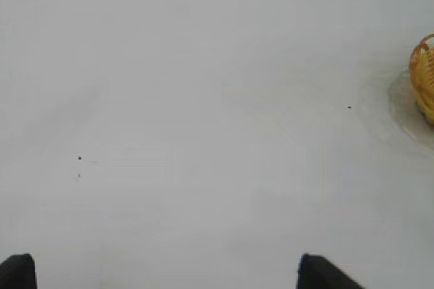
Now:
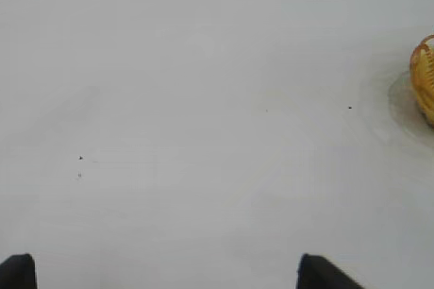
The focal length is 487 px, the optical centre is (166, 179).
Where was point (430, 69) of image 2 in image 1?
[430, 68]
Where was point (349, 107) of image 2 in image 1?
[348, 106]
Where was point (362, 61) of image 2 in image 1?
[362, 61]
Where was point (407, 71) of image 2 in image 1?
[406, 70]
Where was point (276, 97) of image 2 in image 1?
[276, 97]
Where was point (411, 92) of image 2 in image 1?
[411, 91]
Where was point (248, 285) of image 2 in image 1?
[247, 286]
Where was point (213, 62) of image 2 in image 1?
[212, 62]
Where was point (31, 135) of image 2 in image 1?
[30, 136]
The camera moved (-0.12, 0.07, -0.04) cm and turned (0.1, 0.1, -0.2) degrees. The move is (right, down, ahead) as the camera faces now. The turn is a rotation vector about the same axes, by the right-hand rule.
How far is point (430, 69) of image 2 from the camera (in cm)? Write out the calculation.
Same point in image 1: (430, 68)
Lens distortion: small
Without the rotation = (430, 68) rotated by (-0.1, -0.1, 0.2) degrees = (429, 70)
Shift in x = 429 - 430 = -1 px, too small to triangulate
Depth ~ 43.6 cm
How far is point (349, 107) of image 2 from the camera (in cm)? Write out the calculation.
Same point in image 1: (348, 106)
Lens distortion: small
Without the rotation = (348, 106) rotated by (-0.1, -0.1, 0.2) degrees = (347, 108)
Shift in x = 347 - 349 = -2 px, too small to triangulate
Depth ~ 46.3 cm
